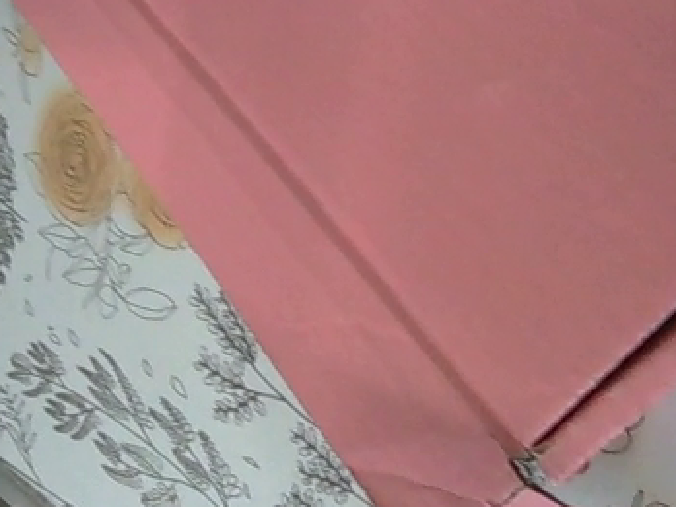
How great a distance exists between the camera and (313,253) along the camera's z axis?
0.13 m

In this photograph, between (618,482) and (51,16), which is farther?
(51,16)

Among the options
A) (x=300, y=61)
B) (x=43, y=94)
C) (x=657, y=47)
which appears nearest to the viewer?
(x=657, y=47)

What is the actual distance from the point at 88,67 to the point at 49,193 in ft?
0.25

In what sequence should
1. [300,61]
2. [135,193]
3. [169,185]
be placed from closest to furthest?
[300,61]
[169,185]
[135,193]

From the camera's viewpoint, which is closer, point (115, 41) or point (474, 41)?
point (474, 41)

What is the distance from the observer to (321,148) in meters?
0.13

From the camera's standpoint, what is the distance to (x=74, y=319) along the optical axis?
229mm

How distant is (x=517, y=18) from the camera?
10.7cm

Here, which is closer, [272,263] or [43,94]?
[272,263]

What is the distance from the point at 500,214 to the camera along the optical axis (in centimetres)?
11.1

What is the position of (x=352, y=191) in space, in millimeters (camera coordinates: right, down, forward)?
(2, -10, 126)

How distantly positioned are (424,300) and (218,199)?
4.7 cm

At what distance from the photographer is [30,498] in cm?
25.7

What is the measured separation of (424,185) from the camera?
0.12 m

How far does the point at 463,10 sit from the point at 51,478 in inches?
8.07

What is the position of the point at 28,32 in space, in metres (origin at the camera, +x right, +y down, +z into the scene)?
(-0.096, -0.068, 0.228)

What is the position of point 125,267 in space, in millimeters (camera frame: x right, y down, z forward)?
(-59, 4, 211)

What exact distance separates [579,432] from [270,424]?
0.09 meters

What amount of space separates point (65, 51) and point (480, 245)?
111mm

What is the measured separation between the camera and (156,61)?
0.15 meters

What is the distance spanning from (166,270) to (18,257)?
0.07m

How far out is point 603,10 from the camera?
10.0cm
